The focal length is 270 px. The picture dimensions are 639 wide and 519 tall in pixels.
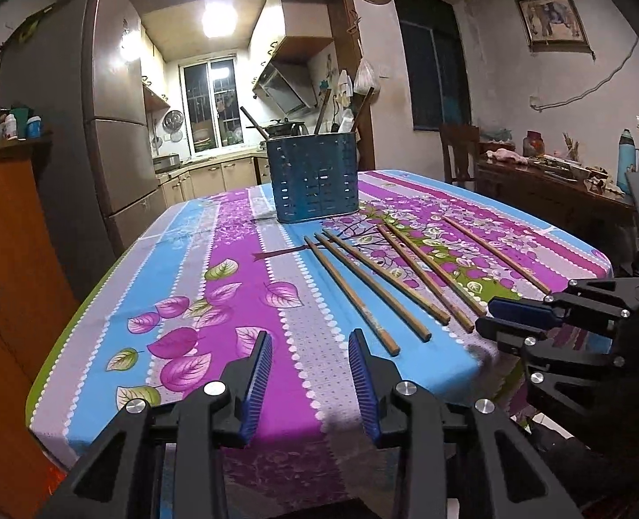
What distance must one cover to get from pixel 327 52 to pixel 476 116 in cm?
144.7

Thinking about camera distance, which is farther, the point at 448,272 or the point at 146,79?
the point at 146,79

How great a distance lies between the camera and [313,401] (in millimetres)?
150

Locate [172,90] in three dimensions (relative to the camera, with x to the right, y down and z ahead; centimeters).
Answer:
(-190.4, -225.0, 266.0)

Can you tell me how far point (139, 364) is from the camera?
178 millimetres

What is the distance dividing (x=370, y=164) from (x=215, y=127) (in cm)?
257.1

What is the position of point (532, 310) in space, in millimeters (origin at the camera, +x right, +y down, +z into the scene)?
(143, 33, 137)

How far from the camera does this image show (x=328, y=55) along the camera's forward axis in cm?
172.5

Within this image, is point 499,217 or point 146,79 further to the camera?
point 146,79

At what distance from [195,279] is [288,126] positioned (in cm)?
220.4

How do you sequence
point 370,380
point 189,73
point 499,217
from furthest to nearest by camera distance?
point 189,73 > point 499,217 > point 370,380

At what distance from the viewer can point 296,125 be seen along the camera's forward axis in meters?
2.10

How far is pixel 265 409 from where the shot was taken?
0.14 m

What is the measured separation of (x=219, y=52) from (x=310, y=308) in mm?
3985

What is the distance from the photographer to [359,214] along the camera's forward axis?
1.531 feet

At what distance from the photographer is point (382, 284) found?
0.854 ft

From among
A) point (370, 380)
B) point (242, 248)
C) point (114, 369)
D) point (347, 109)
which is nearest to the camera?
point (370, 380)

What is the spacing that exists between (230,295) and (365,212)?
292 mm

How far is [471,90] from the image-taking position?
72.95 inches

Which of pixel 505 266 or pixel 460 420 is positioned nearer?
pixel 460 420

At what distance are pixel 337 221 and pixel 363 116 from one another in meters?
1.47

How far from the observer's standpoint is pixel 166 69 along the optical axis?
2481mm

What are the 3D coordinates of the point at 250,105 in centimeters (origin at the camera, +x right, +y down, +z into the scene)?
(-91.9, -211.6, 317.9)
